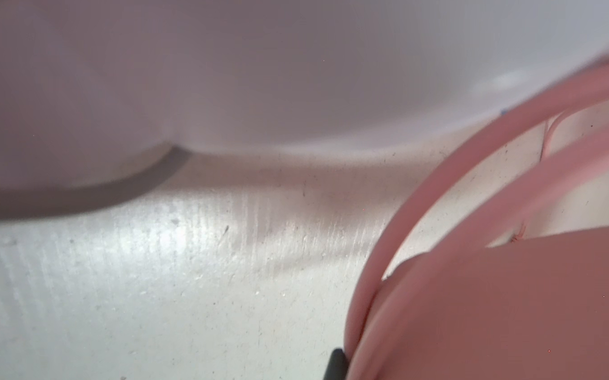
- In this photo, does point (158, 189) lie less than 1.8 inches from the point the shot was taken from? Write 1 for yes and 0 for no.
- 0
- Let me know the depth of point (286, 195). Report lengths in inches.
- Its depth is about 5 inches.
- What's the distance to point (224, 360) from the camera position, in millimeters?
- Close to 151 millimeters.
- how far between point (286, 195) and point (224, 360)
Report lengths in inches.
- Somewhere around 3 inches.
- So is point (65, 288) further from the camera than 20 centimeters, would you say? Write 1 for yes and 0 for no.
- 0
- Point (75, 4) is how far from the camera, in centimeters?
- About 8 centimeters.
